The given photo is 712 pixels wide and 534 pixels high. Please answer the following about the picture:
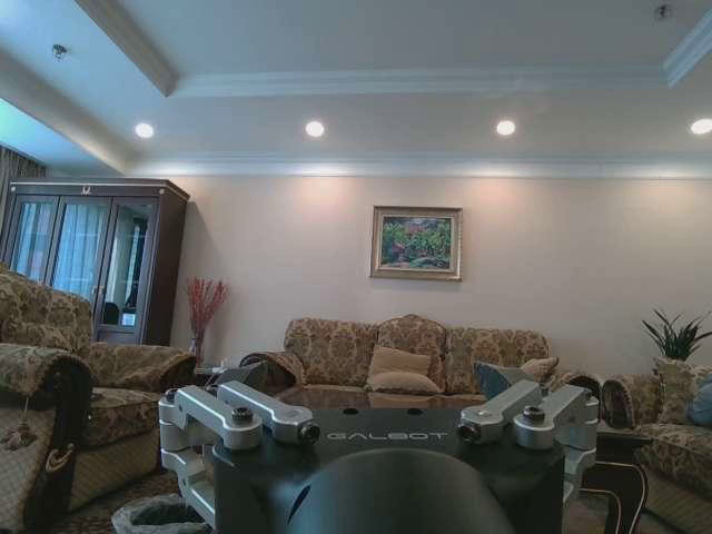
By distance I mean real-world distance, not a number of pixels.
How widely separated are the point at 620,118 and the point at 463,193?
1292 mm

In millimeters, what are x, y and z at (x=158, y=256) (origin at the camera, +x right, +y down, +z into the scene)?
(-1667, -121, 3760)

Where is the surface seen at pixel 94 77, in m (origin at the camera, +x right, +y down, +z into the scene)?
(-1.839, -1.384, 3.084)

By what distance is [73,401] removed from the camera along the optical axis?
1.666 metres

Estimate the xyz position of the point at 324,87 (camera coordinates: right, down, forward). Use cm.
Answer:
(-19.0, -131.0, 310.1)

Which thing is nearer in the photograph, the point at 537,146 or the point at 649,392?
the point at 649,392

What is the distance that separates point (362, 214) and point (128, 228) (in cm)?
208.3

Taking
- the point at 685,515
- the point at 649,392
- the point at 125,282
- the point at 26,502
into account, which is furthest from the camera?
the point at 125,282

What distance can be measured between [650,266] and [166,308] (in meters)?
4.173

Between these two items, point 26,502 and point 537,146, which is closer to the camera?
point 26,502

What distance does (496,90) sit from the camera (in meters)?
2.950

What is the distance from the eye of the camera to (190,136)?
3.940m

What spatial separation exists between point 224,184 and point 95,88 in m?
1.309

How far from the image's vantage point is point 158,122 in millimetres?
3709

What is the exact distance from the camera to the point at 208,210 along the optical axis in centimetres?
417.2

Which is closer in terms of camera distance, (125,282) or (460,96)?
(460,96)

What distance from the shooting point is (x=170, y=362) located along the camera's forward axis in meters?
2.393

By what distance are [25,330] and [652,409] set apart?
10.294 ft

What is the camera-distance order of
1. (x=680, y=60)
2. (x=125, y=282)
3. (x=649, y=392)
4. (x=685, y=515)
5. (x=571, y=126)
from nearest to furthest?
1. (x=685, y=515)
2. (x=649, y=392)
3. (x=680, y=60)
4. (x=571, y=126)
5. (x=125, y=282)

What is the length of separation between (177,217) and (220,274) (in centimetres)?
66.5

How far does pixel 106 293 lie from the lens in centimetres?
373.6

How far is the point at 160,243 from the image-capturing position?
3.788 m

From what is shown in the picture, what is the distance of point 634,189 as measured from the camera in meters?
3.718
